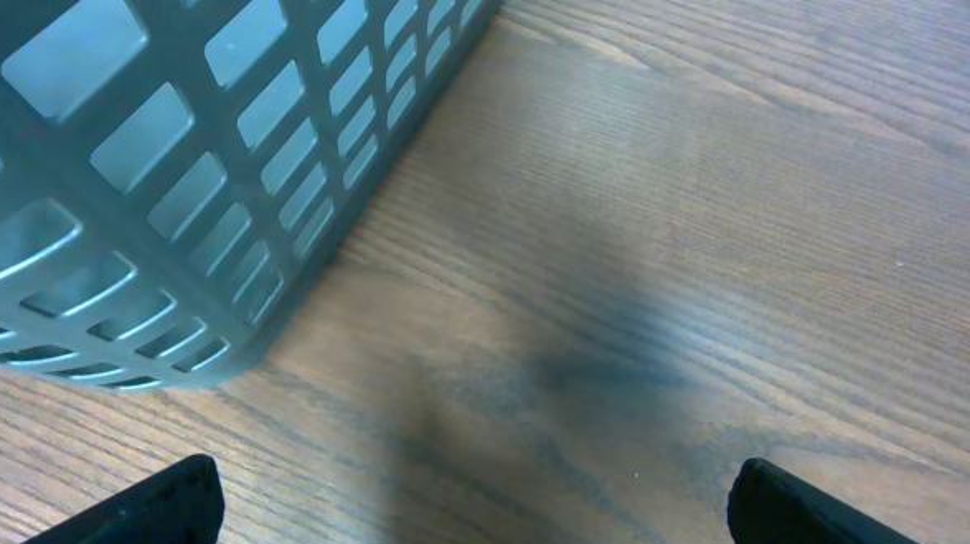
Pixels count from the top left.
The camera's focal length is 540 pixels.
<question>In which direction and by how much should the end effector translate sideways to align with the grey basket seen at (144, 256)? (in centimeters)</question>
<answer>Probably 7.7 cm to the left.</answer>
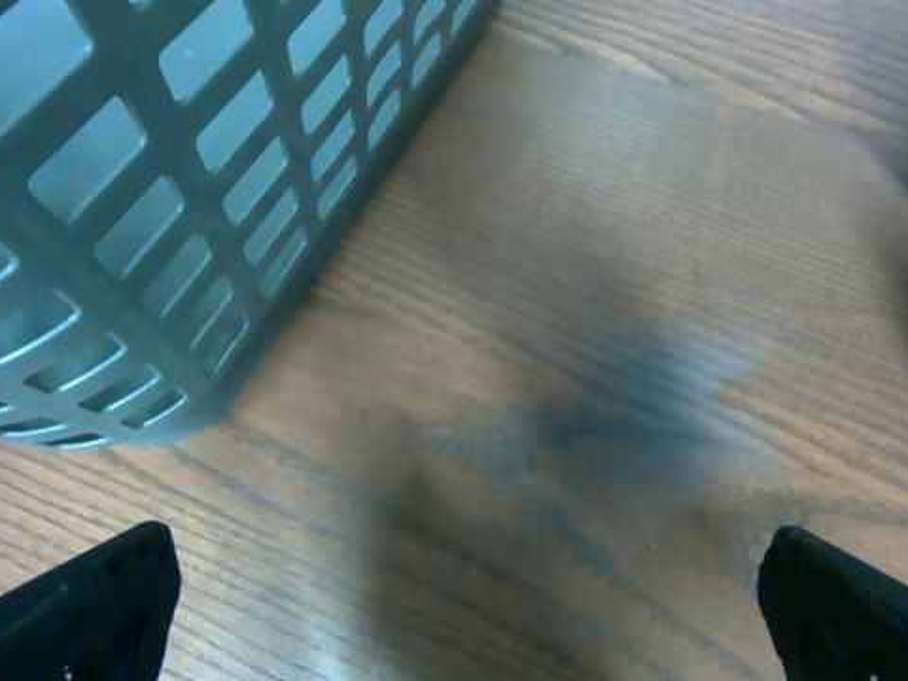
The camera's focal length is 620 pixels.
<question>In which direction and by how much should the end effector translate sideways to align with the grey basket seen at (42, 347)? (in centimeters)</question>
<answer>Probably 8.8 cm to the left.</answer>
